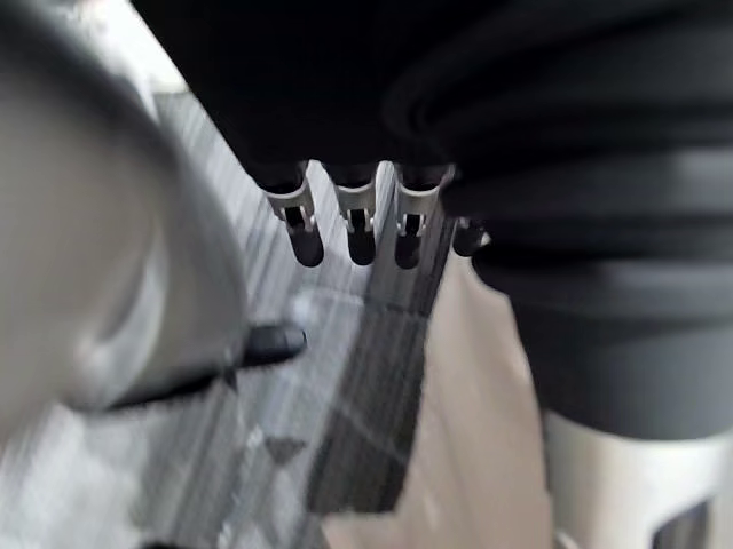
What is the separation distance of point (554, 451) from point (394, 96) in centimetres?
8.1

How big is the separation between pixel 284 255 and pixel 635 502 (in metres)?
0.615

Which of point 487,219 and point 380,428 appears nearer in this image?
point 487,219

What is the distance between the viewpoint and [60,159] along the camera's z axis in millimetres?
118

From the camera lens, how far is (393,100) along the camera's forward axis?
6.2 cm

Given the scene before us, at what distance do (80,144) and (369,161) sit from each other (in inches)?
4.34

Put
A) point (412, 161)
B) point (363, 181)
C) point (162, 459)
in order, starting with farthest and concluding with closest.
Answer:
point (162, 459) → point (363, 181) → point (412, 161)

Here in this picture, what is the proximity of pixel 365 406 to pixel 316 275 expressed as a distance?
24.9 cm

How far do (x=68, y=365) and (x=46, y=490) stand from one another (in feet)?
2.322

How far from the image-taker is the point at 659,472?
0.214 feet

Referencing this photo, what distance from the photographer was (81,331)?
147mm

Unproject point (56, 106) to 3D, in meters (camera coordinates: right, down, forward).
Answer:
(-0.105, -0.059, 0.113)

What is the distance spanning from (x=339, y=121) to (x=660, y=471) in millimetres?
93

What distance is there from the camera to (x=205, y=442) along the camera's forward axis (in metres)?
0.599

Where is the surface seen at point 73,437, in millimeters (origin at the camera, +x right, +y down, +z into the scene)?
(-521, 263, 596)

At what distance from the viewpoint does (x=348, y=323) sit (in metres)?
0.621

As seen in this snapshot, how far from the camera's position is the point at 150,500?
59.2 centimetres

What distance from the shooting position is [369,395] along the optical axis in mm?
607

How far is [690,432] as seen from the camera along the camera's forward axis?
60 millimetres

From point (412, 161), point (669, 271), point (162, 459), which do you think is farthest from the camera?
point (162, 459)

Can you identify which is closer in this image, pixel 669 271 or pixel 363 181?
pixel 669 271

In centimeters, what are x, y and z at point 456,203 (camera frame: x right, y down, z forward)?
(1.6, -1.6, 6.7)

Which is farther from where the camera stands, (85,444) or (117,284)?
(85,444)
